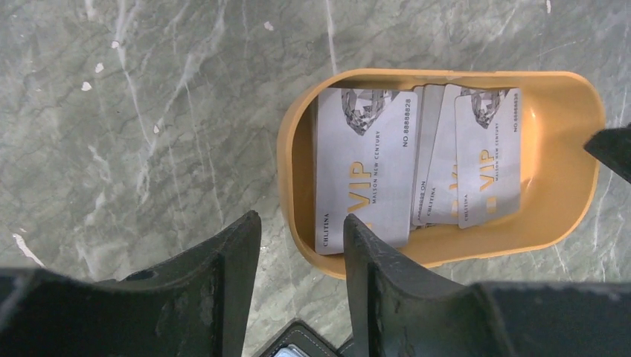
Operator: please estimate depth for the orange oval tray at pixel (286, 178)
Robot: 14.4cm
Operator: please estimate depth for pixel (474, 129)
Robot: 20.0cm
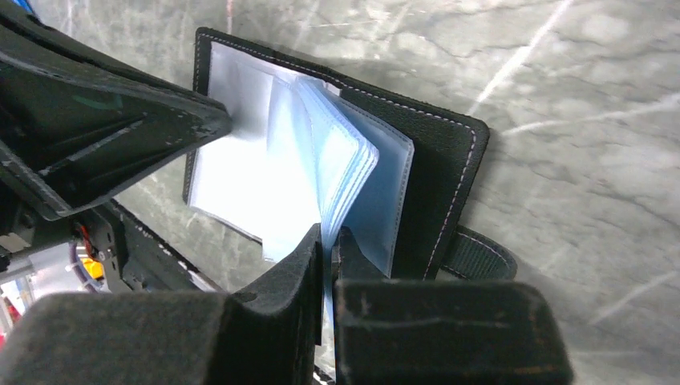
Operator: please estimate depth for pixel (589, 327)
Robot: 11.7cm
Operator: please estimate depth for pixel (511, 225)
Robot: 12.3cm
